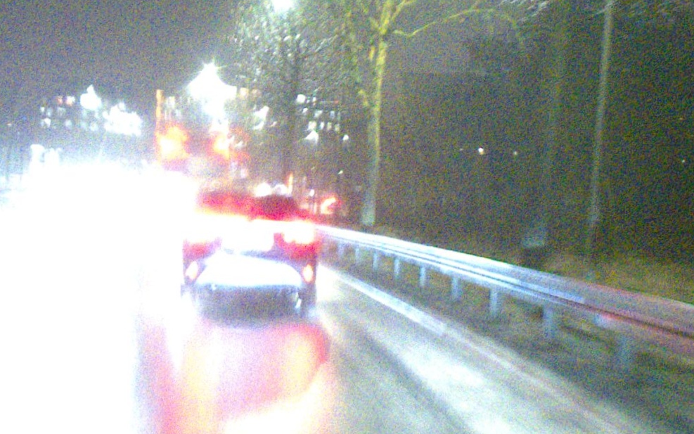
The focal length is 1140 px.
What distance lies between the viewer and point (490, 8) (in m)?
25.4

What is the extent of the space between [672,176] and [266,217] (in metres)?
24.1

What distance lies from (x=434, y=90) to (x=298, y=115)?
22.7 feet

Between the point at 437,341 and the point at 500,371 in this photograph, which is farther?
the point at 437,341

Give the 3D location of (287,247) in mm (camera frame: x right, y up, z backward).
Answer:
(-698, -341, -13222)

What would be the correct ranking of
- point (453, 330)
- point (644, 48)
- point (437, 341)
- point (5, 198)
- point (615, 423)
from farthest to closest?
point (644, 48)
point (5, 198)
point (453, 330)
point (437, 341)
point (615, 423)

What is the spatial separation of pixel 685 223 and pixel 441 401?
26078mm

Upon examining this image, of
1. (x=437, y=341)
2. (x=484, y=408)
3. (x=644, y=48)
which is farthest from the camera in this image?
(x=644, y=48)

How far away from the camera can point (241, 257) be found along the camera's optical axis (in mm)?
13138

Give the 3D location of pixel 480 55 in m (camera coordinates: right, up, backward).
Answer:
(6.92, 8.02, -59.16)

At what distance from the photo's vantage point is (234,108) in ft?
164

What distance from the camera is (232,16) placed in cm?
3818

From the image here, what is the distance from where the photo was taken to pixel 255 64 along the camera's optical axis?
37.0 metres

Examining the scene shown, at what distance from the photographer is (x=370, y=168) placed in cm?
2647

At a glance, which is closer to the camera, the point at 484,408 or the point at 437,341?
the point at 484,408

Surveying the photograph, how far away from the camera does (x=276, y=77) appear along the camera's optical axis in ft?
125

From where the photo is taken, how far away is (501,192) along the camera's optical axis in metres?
43.1

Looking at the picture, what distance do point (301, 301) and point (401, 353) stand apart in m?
2.64

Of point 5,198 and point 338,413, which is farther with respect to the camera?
point 5,198

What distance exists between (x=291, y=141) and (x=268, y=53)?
2908mm

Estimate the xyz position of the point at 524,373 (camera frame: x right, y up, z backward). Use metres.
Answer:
(1.45, -1.23, -9.44)

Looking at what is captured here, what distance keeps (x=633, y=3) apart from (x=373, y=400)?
33.2ft

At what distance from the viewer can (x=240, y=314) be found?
43.2 feet
